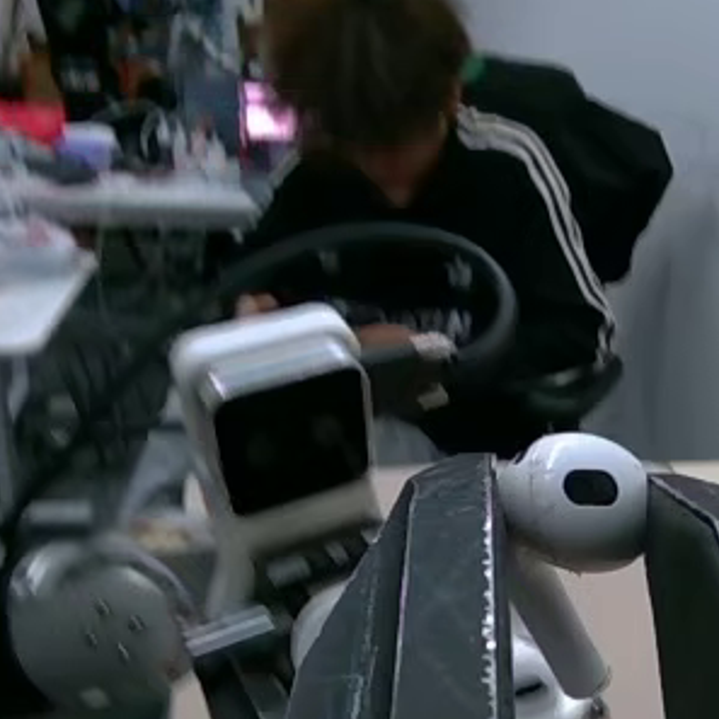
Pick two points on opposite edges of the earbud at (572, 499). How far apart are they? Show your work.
Actual size ~ 1.4 cm
Edge pixels: (572, 434), (572, 570)
Size in pixels = 570 - 434 = 136 px
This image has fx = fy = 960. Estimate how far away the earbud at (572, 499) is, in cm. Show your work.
Depth = focal length * actual size / size in pixels = 960 * 1.4 / 136 = 9.9 cm
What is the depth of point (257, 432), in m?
0.239
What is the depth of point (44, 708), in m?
0.333
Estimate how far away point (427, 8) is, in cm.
101.5
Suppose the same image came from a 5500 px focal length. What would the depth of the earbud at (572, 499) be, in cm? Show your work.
Depth = focal length * actual size / size in pixels = 5500 * 1.4 / 136 = 56.6 cm
